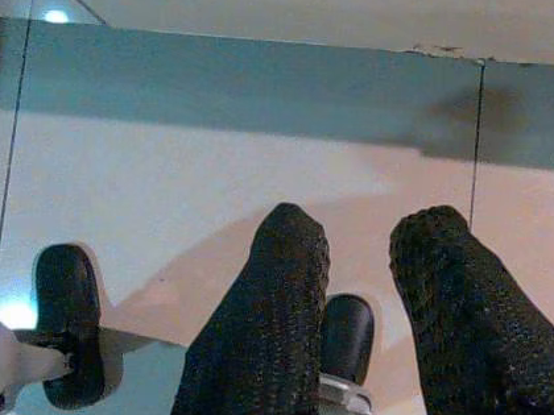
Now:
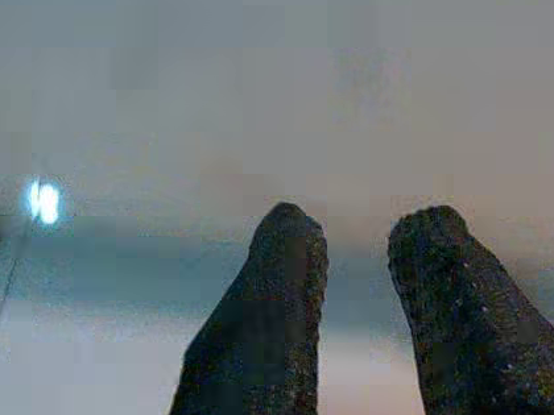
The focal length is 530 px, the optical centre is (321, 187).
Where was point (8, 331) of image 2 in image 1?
[43, 119]
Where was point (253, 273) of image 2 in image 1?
on the gripper
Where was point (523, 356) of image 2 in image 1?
on the gripper
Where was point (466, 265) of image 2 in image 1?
on the gripper
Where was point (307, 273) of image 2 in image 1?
on the gripper
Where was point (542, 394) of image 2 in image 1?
on the gripper
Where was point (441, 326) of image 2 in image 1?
on the gripper
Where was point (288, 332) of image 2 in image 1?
on the gripper
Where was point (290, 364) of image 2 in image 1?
on the gripper
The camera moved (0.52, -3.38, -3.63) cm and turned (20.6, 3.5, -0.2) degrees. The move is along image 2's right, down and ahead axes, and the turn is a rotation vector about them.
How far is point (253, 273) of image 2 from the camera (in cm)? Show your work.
In image 1: it moves with the camera, so can't triangulate
Depth by eye ≈ 7.7 cm
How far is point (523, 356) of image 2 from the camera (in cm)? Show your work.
In image 1: it moves with the camera, so can't triangulate
Depth by eye ≈ 6.3 cm
